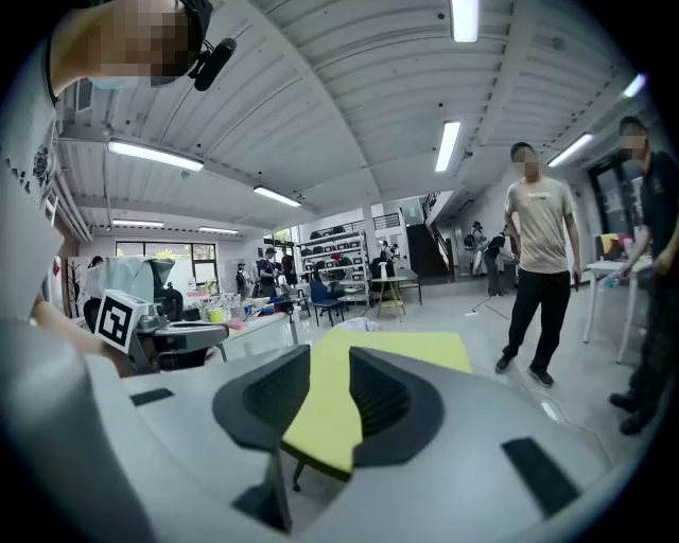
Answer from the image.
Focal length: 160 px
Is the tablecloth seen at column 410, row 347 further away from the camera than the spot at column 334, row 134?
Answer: Nope.
